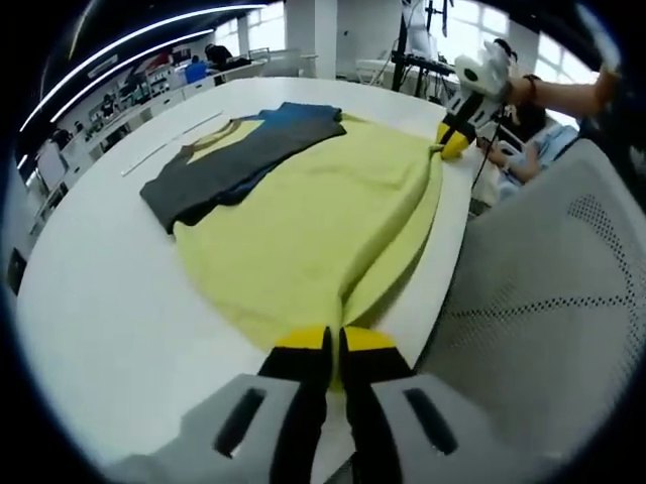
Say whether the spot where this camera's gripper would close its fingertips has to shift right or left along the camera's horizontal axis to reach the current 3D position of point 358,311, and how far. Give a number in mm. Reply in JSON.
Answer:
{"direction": "right", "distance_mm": 19}

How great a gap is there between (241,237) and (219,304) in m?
0.06

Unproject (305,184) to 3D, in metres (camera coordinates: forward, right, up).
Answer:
(0.222, -0.029, 0.057)

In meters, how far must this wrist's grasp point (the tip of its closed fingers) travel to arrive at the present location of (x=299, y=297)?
0.03

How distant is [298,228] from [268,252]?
0.03 meters

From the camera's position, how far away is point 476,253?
0.557 ft

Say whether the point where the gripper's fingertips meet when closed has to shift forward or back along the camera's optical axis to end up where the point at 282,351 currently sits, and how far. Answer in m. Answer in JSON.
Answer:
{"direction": "back", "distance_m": 0.039}

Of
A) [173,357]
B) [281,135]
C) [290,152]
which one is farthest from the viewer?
[281,135]

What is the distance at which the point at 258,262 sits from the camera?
15.6 centimetres

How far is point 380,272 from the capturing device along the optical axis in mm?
153

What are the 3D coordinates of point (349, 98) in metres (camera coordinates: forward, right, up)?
(0.465, 0.044, 0.360)

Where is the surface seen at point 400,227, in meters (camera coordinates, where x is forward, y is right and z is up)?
(0.182, 0.060, 0.009)

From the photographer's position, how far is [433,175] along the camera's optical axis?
24.6 centimetres

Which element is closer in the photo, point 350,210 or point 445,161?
point 350,210

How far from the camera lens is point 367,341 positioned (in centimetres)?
9.6

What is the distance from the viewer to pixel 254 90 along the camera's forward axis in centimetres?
57.8

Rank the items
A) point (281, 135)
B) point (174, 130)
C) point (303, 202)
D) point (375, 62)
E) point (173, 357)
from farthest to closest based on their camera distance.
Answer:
1. point (375, 62)
2. point (174, 130)
3. point (281, 135)
4. point (303, 202)
5. point (173, 357)

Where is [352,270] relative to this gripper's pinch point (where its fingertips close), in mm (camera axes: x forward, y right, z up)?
(24, 17, 27)

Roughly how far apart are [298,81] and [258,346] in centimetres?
84.6

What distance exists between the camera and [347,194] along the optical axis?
0.682ft

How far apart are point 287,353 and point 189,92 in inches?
102.06

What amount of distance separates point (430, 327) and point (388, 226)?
9.0 cm

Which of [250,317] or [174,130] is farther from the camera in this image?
[174,130]

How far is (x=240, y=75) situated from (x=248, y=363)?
341.5 centimetres

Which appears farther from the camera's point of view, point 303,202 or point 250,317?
point 303,202

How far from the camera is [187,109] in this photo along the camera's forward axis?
1.755 ft

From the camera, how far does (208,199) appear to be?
20.2 cm
